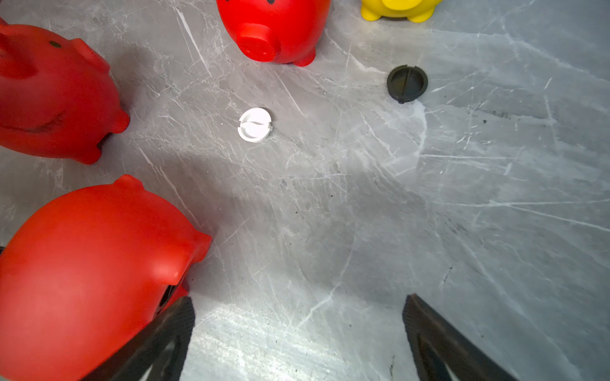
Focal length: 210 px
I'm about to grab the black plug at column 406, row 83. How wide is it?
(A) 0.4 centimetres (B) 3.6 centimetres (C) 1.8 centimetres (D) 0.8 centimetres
(B) 3.6 centimetres
